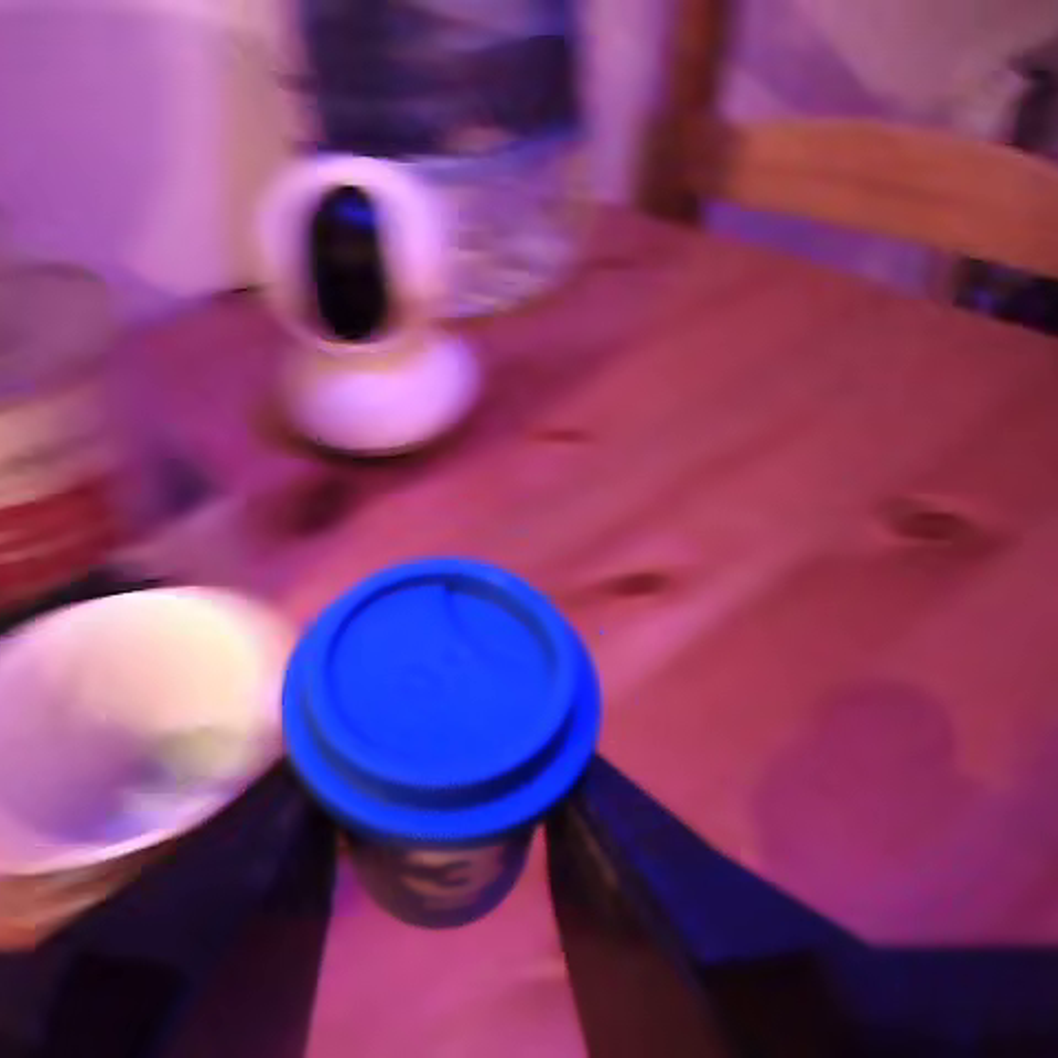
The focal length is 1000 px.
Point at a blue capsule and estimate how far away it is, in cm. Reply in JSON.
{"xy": [441, 708], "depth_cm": 10.5}
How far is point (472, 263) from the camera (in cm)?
49.5
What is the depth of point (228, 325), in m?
0.54
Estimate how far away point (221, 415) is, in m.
0.47
